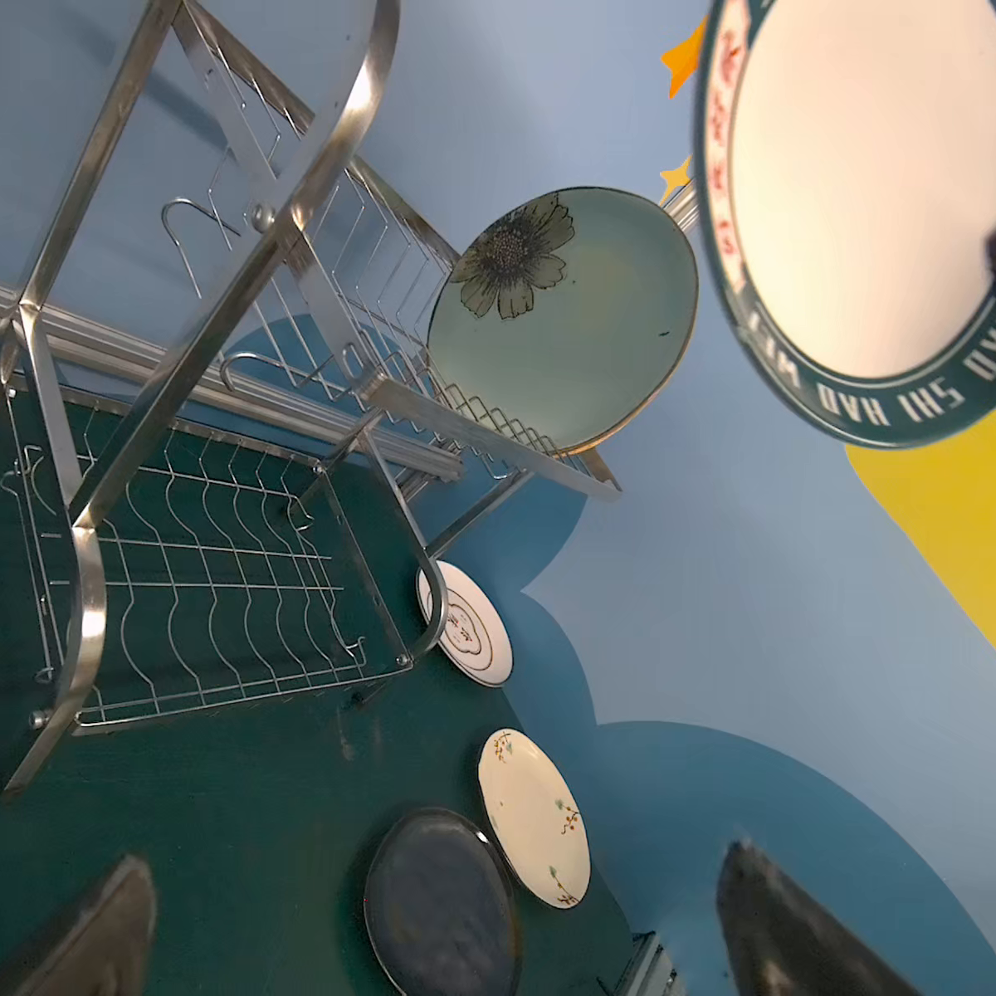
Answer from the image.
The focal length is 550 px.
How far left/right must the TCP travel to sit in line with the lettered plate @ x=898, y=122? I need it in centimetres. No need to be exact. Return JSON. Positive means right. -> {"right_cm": 18}
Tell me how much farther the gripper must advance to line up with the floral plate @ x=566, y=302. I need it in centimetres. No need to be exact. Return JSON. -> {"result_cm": 39}
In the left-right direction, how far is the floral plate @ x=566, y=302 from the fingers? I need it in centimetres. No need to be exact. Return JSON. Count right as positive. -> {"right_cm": 11}
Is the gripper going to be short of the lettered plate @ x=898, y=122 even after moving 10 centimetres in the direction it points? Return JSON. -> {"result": true}
